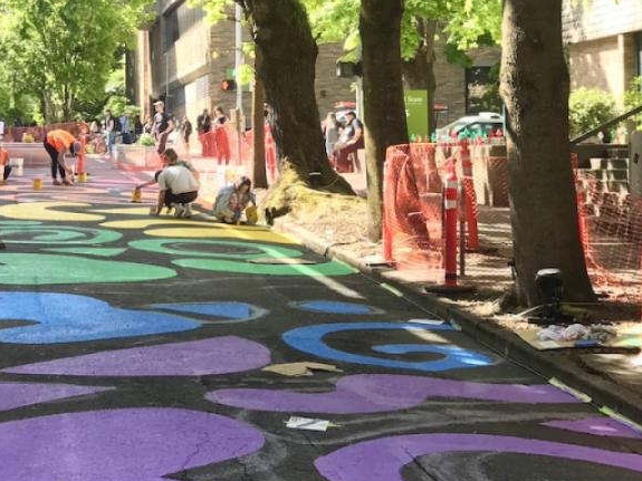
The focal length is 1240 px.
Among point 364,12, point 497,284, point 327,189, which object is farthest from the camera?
point 327,189

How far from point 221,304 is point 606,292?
141 inches

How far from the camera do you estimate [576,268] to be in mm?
10777

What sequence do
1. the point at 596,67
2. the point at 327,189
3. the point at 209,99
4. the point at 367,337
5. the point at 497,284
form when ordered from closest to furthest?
the point at 367,337, the point at 497,284, the point at 327,189, the point at 596,67, the point at 209,99

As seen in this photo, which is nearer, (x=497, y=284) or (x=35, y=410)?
(x=35, y=410)

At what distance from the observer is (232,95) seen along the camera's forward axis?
56435 millimetres

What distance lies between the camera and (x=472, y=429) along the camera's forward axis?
23.3 ft

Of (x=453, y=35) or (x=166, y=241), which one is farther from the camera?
(x=453, y=35)

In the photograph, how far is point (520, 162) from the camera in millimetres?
10695

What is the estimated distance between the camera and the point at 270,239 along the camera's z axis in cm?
1840

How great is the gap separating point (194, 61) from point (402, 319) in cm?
5172

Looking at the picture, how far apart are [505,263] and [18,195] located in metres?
13.6

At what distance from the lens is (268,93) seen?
21984 mm

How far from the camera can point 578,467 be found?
6.39m

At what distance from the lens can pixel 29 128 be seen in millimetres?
67044

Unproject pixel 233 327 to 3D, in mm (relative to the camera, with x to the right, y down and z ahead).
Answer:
(-727, 727, 10309)

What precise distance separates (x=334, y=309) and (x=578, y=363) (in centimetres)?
329

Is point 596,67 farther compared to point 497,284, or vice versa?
point 596,67

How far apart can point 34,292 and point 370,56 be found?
6.20 metres

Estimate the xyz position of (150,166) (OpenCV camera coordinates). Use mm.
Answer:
(-5632, -2435, 40567)

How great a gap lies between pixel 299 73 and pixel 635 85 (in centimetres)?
1403

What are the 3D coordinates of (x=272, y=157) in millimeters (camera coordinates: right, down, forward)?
(-1137, -1957, 29301)

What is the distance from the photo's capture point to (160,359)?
8.76 m
